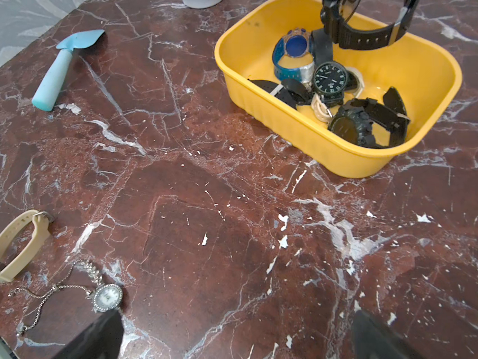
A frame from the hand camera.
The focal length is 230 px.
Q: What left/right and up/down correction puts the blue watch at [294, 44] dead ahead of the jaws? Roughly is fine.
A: Right 8 centimetres, up 11 centimetres.
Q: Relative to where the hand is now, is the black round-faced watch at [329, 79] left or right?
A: Right.
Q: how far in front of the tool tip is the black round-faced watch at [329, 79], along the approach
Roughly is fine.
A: 24 centimetres.
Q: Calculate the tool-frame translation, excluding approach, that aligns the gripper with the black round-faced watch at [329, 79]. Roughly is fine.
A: Right 11 centimetres, up 7 centimetres.
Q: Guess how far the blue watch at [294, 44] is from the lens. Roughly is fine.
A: 34 centimetres.
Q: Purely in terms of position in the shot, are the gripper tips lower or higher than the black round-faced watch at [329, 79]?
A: Lower.
